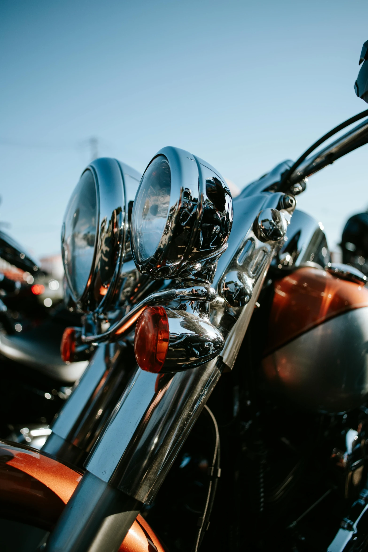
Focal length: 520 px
Q1. Tell me how far it is between the orange turn signal lens at (152,339) and the second headlight at (179,215). In cm, please.
A1. Around 13.1 centimeters.

Q2. How much farther from the viewer is the headlight lens at (80,234) than the orange turn signal lens at (152,339)? In cm, please.
A2. Around 18.3 centimeters.

Q3. Checking: how far is the second headlight at (179,215) from my camera right now? In cm, please.
A3. Around 53.4 centimeters.

Q4. Pixel (226,296) — depth? In cm, please.
A4. Around 61.1 centimeters.

Q5. Pick the nearer of pixel (120,420) and pixel (295,465).
A5. Pixel (120,420).

Q6. what is distance of pixel (181,297) to the camera
In cm, please.
A6. Around 56.6 centimeters.

